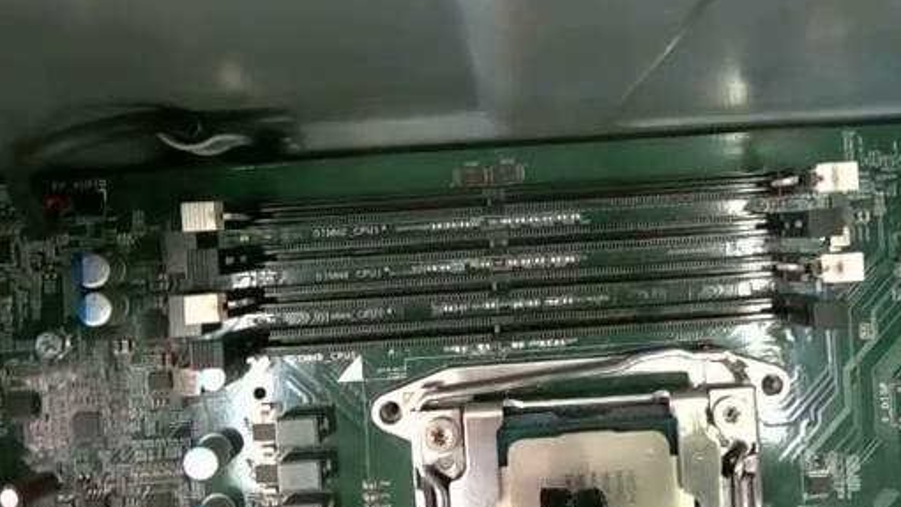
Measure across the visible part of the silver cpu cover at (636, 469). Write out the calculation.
Actual size ≈ 8.3 cm
Edge pixels: (413, 461), (758, 474)
Size in pixels = √((758 - 413)² + (474 - 461)²) = 345 px
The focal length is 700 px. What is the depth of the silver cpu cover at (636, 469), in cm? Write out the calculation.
Depth = focal length · actual size / size in pixels = 700 · 8.3 / 345 = 16.8 cm
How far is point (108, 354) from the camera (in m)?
0.171
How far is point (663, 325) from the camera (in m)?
0.171
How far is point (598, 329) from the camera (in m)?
0.171
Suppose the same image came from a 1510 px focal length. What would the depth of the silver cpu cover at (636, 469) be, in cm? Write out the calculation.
Depth = focal length · actual size / size in pixels = 1510 · 8.3 / 345 = 36.3 cm
